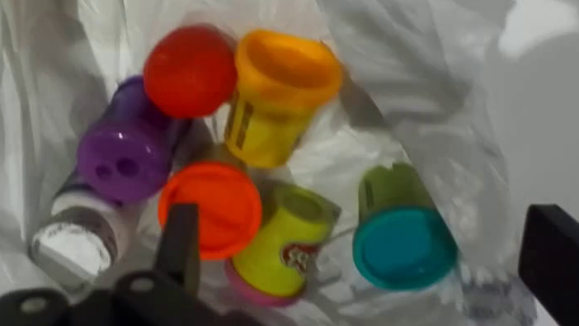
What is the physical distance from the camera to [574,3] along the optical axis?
0.282 metres

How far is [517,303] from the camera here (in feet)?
0.920

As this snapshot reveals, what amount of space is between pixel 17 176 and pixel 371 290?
215 millimetres

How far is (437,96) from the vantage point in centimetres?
26.2

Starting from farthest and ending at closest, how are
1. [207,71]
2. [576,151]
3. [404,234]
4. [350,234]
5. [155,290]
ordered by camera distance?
[350,234] → [576,151] → [404,234] → [207,71] → [155,290]

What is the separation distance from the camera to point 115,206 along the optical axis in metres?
0.309

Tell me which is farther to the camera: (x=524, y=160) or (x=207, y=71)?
(x=524, y=160)

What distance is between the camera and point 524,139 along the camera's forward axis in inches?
12.78

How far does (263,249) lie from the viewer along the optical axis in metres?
0.328

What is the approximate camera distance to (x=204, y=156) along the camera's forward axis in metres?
0.310

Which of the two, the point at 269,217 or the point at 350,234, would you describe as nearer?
the point at 269,217

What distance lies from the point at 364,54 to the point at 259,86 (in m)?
0.049

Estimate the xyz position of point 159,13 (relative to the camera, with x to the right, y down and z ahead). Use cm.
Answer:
(-6.4, -7.4, 29.3)

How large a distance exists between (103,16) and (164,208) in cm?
10.3

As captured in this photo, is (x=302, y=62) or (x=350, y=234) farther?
(x=350, y=234)

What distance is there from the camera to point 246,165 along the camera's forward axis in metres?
0.321

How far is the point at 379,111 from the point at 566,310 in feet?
0.591

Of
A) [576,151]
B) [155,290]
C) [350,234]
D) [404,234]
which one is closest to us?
[155,290]

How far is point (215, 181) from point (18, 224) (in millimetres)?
106

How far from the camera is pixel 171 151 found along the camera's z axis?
0.287 meters

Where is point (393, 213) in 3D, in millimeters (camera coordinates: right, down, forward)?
(48, 24, 290)

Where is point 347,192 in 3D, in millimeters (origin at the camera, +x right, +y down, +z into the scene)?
(33, 17, 348)

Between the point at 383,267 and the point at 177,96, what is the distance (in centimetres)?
13.0
